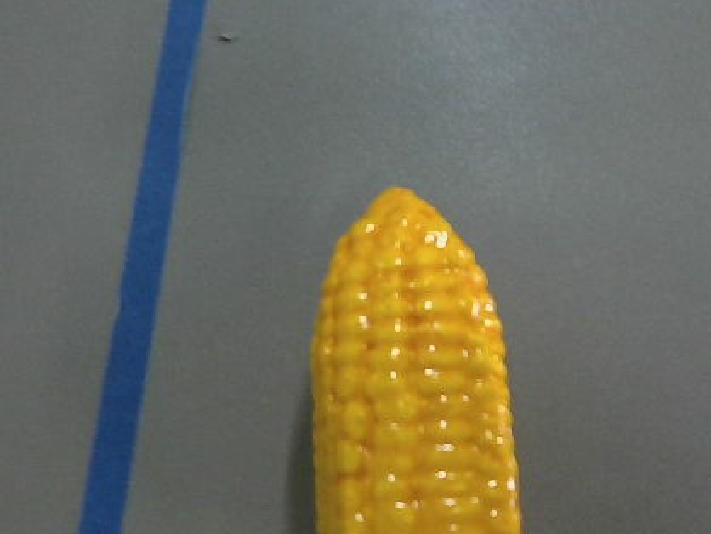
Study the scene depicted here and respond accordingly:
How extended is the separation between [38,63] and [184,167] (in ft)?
0.17

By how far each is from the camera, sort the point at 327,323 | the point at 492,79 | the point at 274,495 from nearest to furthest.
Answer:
1. the point at 327,323
2. the point at 274,495
3. the point at 492,79

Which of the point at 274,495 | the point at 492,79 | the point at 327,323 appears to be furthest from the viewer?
the point at 492,79

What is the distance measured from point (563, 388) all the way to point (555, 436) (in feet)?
0.04

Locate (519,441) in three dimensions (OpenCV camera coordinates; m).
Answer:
(0.040, 0.043, 0.193)

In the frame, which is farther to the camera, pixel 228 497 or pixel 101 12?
pixel 101 12

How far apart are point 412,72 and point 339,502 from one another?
0.12 meters

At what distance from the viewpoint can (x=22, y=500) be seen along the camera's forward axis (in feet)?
0.62

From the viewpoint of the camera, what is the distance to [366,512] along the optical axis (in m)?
0.14

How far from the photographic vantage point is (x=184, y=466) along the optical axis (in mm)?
192

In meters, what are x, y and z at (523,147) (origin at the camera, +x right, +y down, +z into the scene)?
(0.045, -0.032, 0.210)

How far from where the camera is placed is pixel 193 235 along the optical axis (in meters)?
0.20

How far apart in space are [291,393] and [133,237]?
58 mm

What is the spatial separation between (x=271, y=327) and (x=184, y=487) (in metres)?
0.04

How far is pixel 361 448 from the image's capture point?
145 mm

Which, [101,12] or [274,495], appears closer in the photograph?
[274,495]

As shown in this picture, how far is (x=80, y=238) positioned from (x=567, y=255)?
127 mm

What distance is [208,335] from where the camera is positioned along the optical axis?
0.20m

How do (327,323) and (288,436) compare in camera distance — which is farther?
(288,436)

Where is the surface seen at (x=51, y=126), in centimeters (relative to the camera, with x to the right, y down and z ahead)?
(-8.3, -3.8, 21.2)

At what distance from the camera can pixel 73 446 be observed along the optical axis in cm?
19.3

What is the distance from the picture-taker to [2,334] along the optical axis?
20.0 centimetres

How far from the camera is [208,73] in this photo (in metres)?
0.21
